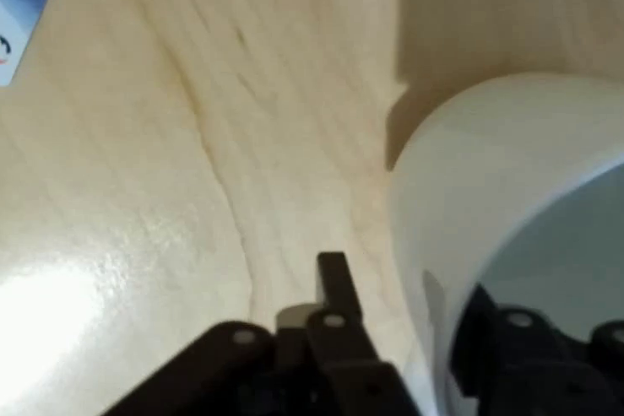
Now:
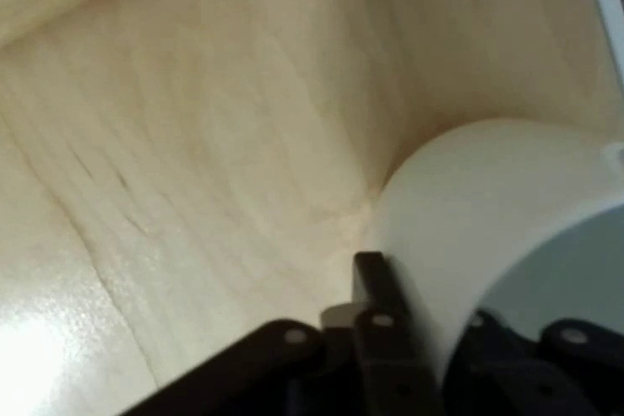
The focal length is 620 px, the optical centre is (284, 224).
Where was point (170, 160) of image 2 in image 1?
[292, 15]
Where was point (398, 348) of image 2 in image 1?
on the gripper
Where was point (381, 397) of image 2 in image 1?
on the gripper
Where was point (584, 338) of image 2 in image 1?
on the gripper
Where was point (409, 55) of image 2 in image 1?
out of view
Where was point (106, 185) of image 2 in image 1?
[222, 38]
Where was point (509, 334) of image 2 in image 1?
on the gripper
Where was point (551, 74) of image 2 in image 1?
out of view
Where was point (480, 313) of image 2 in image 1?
on the gripper
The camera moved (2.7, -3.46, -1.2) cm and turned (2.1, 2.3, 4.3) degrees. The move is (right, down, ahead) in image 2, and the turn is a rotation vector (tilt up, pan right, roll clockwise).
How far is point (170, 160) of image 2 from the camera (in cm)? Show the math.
In image 1: (292, 15)
Lens distortion: small
Corrected for the turn = (292, 15) rotated by (-2.1, -2.3, -4.3) degrees = (252, 41)
Shift in y = 41 - 160 = -119 px
Pixels from centre = 41 - 224 = -183 px
Depth = (focal length · move down - pixels from centre · move ahead) / shift = (620 · (-3.46) - (-183) · (-1.2)) / (-119) = (-2145.2 - 219.6) / (-119) = -2364.8 / (-119) = 19.9 cm
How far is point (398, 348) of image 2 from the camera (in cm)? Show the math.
In image 1: it moves with the camera, so can't triangulate
Depth by eye ≈ 11.5 cm
